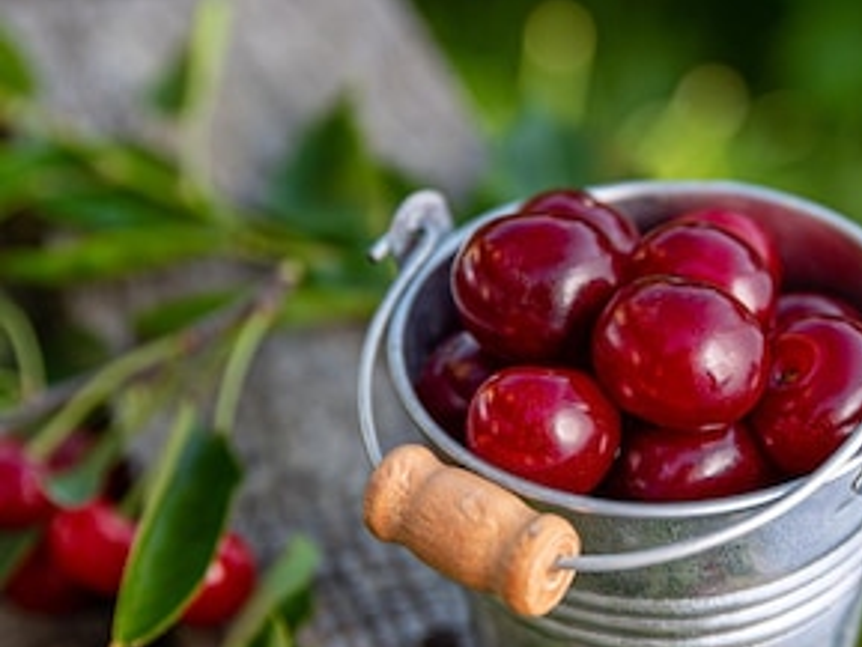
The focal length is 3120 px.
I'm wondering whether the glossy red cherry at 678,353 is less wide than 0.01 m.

No

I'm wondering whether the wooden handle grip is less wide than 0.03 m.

Yes

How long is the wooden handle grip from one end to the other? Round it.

Approximately 0.03 m

